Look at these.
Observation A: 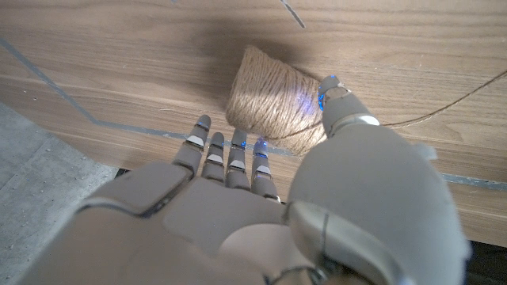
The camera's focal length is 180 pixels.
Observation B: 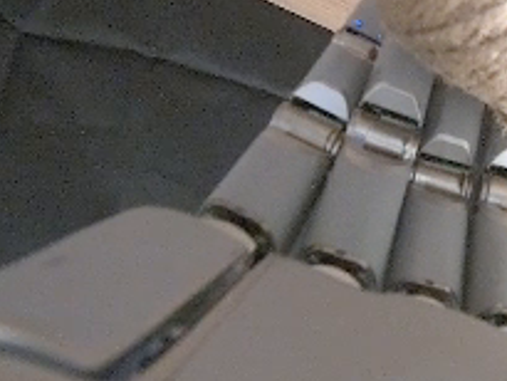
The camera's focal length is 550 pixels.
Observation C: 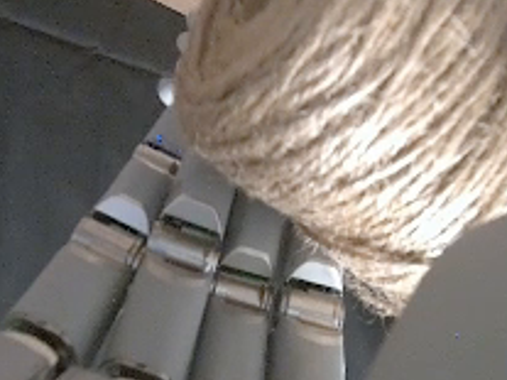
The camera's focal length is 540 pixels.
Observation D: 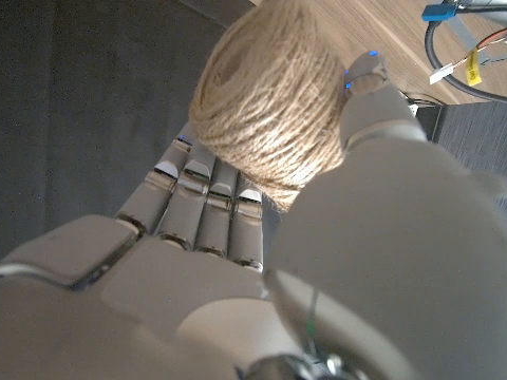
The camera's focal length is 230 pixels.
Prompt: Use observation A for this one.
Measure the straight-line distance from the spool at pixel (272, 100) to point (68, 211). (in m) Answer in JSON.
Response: {"value_m": 0.746}

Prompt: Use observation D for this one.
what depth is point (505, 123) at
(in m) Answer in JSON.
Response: {"value_m": 1.760}

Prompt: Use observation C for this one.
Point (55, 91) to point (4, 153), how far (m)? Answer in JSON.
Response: {"value_m": 0.076}

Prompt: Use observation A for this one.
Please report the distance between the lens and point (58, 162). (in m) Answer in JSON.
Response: {"value_m": 0.498}

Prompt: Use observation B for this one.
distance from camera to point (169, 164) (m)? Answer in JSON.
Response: {"value_m": 0.542}

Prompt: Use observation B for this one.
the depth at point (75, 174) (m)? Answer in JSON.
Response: {"value_m": 0.537}

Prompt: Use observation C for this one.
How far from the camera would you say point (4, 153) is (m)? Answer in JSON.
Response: {"value_m": 0.528}

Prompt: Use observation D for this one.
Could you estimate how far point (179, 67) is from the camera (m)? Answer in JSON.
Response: {"value_m": 0.476}

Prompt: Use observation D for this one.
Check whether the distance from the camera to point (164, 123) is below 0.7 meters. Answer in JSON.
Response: {"value": true}

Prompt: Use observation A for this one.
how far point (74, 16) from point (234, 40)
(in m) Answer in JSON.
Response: {"value_m": 0.171}

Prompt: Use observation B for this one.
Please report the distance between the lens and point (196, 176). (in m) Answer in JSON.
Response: {"value_m": 0.541}

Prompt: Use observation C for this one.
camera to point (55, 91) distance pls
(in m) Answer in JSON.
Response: {"value_m": 0.559}

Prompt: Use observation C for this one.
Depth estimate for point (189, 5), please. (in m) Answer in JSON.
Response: {"value_m": 0.636}

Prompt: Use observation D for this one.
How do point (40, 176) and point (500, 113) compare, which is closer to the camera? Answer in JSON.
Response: {"value": "point (40, 176)"}

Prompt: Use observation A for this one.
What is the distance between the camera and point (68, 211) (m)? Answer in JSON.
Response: {"value_m": 0.542}

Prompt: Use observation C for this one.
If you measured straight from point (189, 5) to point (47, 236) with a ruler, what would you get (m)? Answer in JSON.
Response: {"value_m": 0.280}

